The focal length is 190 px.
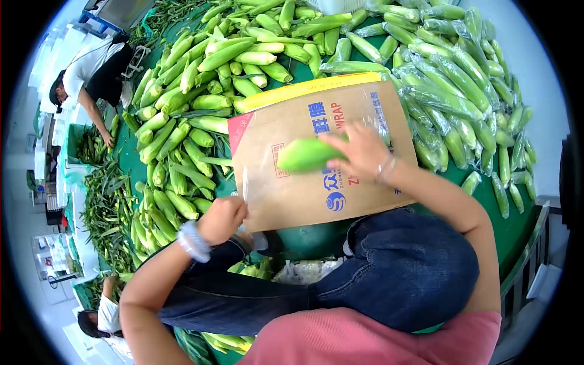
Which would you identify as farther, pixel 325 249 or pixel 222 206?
pixel 325 249

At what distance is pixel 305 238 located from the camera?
1.995 ft

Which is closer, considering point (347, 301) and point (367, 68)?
point (347, 301)

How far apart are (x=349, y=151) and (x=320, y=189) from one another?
0.115 metres

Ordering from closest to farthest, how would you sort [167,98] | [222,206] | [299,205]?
[222,206]
[299,205]
[167,98]

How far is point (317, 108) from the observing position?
39.7 cm

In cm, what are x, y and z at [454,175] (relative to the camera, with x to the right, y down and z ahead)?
(58.6, -2.5, 47.4)

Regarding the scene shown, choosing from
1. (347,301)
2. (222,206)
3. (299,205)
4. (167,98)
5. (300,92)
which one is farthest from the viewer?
(167,98)

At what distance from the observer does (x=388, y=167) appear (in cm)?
27.8

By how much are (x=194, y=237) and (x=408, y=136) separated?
0.466m

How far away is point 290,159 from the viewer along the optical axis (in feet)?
1.197

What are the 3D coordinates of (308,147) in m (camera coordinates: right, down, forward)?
(0.034, -0.066, 0.345)

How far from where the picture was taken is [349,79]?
45.5 centimetres

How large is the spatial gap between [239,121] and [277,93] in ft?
0.470

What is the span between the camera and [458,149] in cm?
39.5

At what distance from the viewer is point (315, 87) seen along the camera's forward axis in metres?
0.466

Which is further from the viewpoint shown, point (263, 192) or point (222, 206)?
point (263, 192)

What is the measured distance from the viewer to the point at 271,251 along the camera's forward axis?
0.611m

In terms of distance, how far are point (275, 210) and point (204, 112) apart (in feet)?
1.670

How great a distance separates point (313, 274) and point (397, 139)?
43.7 centimetres

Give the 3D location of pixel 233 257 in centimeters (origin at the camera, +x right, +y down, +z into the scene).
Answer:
(-16.2, 21.4, 49.0)

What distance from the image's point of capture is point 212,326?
11.42 inches

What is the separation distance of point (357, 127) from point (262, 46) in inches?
19.92
